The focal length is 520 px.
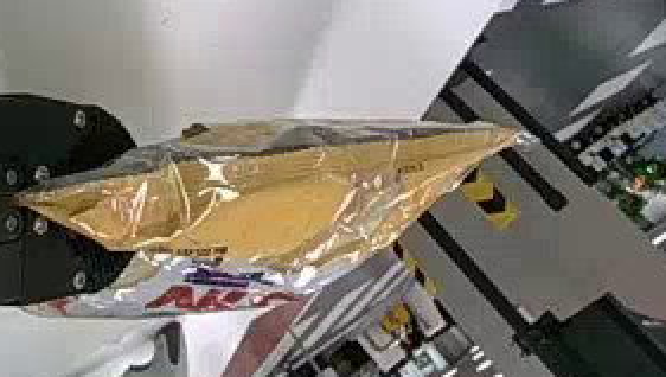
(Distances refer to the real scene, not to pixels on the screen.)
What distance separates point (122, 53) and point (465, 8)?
318 millimetres

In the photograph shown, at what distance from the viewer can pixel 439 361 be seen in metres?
10.708

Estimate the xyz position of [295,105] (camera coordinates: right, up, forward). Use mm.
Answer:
(-30, 64, 400)

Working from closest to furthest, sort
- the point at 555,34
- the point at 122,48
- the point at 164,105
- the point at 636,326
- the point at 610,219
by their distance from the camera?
the point at 122,48 → the point at 164,105 → the point at 636,326 → the point at 610,219 → the point at 555,34

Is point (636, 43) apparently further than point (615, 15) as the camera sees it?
Yes

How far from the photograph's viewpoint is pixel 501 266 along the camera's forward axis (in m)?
2.495

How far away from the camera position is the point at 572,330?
1558 millimetres

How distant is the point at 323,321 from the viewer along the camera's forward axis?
6.977 metres

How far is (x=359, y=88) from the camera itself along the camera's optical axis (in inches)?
17.54

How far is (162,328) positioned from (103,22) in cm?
45.2

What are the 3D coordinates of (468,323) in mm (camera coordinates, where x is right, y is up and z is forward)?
(693, -701, 2687)

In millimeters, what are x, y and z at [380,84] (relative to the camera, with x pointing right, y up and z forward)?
(41, 94, 468)

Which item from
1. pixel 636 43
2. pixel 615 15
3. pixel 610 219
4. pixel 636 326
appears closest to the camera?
pixel 636 326

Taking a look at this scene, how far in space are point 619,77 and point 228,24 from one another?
7.602 m

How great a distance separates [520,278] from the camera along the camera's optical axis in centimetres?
244.5

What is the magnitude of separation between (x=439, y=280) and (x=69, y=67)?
265.3 cm

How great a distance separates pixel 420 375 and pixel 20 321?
36.653ft

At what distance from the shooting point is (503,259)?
2473mm

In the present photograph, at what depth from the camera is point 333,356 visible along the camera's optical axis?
35.152 feet

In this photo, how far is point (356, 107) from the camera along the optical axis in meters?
0.474

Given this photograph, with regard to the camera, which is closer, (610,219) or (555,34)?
(610,219)

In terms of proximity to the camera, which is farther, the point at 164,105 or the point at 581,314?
the point at 581,314

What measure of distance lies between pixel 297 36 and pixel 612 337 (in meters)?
1.531
